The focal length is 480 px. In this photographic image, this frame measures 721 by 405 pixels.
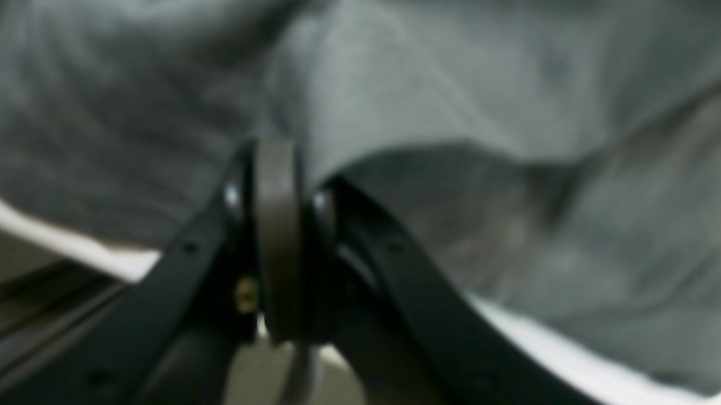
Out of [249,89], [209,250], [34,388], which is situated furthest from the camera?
[249,89]

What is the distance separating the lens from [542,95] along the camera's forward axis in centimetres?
13.5

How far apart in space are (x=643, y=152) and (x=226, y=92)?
10.9 cm

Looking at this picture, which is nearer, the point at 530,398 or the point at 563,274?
the point at 530,398

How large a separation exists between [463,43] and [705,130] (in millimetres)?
66

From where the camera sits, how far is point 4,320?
25.3cm

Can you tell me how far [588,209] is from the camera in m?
0.137

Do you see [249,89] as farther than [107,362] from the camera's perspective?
Yes

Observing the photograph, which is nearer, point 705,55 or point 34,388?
point 34,388

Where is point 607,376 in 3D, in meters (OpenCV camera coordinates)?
(0.070, 0.050, 0.147)

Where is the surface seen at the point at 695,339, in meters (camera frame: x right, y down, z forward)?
(0.088, 0.037, 0.140)

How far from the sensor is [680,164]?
13.6 cm

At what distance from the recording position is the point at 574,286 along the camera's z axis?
0.450ft

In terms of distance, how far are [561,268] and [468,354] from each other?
3.34 inches

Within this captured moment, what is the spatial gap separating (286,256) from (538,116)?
81 millimetres

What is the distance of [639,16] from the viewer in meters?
0.133

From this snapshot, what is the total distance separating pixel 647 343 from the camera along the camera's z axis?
0.455 ft

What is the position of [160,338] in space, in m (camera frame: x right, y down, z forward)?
(-0.026, 0.018, 0.061)

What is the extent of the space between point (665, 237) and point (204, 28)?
0.129m

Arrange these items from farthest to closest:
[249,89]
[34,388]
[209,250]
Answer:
[249,89] → [209,250] → [34,388]

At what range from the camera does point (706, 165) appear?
136 millimetres

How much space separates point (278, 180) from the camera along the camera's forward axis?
93 millimetres
